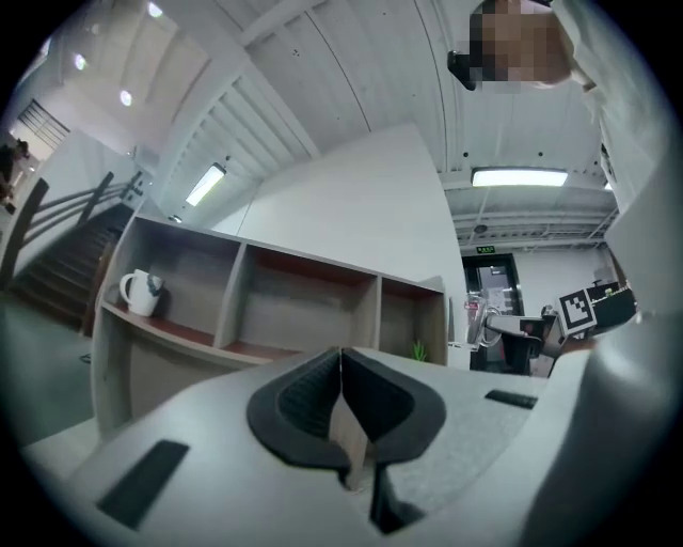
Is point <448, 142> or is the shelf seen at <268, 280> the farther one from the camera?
Point <448, 142> is the farther one.
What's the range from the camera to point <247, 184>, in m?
Roughly 2.031 m.
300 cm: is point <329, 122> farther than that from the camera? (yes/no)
No
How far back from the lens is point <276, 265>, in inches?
Point <276, 265> sits about 15.4 in away.
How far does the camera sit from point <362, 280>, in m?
The depth is 0.426 m.
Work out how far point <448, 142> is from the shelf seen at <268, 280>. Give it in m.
That's roughly 2.034 m.
